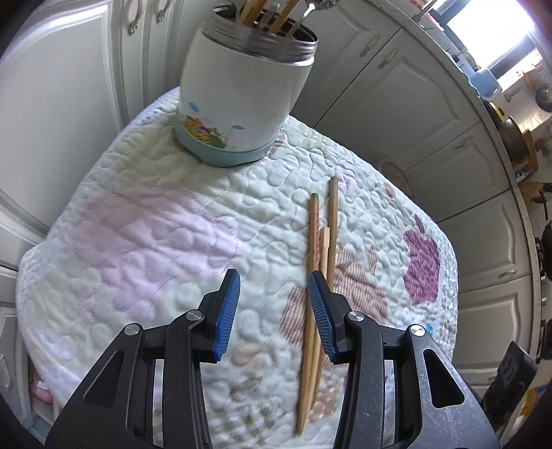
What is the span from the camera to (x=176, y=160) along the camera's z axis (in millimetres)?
172

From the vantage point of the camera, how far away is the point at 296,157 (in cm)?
22.5

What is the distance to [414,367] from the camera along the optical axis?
0.045m

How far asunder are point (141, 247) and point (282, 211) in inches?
4.95

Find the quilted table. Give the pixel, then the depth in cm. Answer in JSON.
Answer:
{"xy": [155, 225], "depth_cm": 14.7}

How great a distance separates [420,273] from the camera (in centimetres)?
25.4

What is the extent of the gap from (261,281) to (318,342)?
0.076 m

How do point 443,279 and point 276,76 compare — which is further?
point 443,279

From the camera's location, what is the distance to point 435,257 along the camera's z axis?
0.285m

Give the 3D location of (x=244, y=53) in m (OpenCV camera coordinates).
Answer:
(-0.017, -0.100, 0.093)

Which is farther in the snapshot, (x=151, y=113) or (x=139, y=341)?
(x=151, y=113)

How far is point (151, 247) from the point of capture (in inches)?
5.57

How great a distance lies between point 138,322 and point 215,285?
6.8cm

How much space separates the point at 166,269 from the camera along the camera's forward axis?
14.2 cm

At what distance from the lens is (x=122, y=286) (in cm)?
12.4

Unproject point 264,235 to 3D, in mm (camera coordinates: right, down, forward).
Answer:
(-7, 8, 181)

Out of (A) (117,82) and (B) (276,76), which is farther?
(A) (117,82)

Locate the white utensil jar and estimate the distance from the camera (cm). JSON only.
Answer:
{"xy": [238, 93], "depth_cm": 11.8}

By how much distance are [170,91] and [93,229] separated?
0.599 feet
